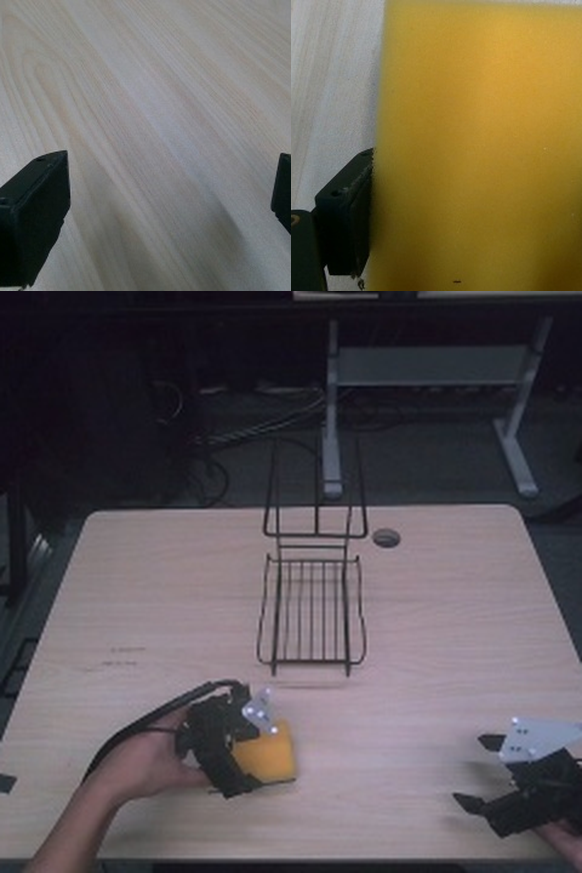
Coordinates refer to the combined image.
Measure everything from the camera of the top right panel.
<question>From the camera, how far is the sponge near (x=492, y=145)?</question>
<answer>2.7 inches</answer>
<question>Please tell me the depth of the spot at pixel (x=496, y=219) as seen from the camera.</question>
<answer>2.7 inches</answer>
<question>From the camera, how far is the spot at pixel (x=410, y=224)?</question>
<answer>2.9 inches</answer>
<question>Tell me the distance between the camera and the spot at pixel (x=395, y=204).</question>
<answer>2.9 inches</answer>
<question>Has the spot at pixel (x=383, y=201) got more than 5 inches of space between it and the camera?</question>
<answer>no</answer>
<question>Less than 2.2 inches from the camera: is that where the spot at pixel (x=463, y=248) is?</question>
<answer>no</answer>
